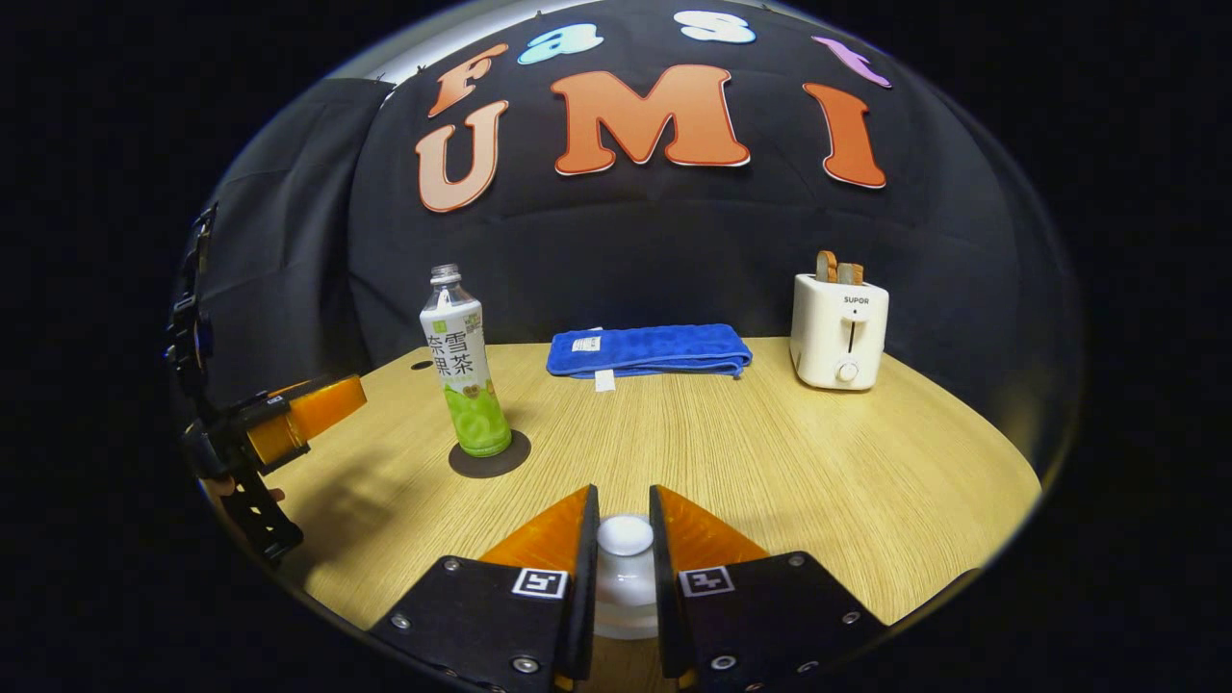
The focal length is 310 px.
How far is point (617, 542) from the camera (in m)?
0.107
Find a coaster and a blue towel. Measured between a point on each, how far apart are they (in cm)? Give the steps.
Coaster: at (481, 468), depth: about 27.9 cm
Blue towel: at (674, 347), depth: about 57.4 cm
Gap in the image plane: about 29.1 cm
Depth gap = 57.4 - 27.9 = 29.5 cm
Total distance = sqrt(gap in the image plane^2 + depth gap^2) = sqrt(29.1^2 + 29.5^2) = 41.4 cm
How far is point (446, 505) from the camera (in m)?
0.220
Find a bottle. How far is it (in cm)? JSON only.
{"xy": [450, 316], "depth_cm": 23.0}
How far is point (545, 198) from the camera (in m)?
0.572
